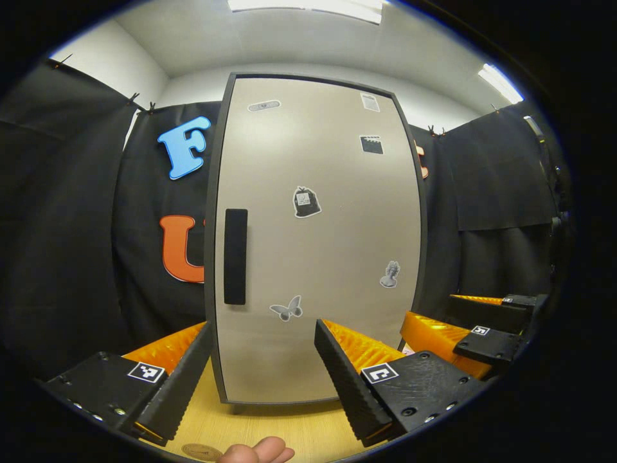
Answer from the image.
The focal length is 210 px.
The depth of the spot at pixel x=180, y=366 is 2.6 in.
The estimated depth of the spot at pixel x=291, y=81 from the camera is 12.2 in.
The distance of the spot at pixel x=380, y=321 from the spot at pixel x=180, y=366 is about 12.8 in.
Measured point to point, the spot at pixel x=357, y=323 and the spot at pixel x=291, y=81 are 20.6 in apart.
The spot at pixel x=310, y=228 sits 11.5 in from the camera.
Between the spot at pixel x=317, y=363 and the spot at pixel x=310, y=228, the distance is 10.2 in.
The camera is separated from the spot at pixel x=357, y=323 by 11.9 in.
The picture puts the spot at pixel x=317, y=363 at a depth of 11.2 in.
